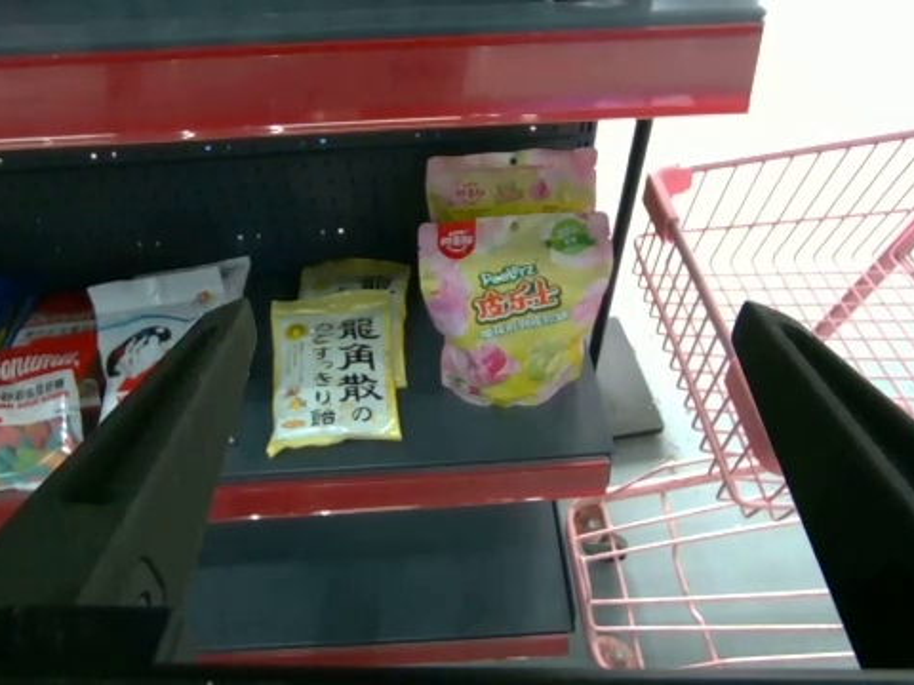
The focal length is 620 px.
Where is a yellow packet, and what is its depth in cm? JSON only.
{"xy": [334, 381], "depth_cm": 63.7}
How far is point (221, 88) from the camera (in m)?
0.275
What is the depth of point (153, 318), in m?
0.667
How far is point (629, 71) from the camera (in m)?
0.285
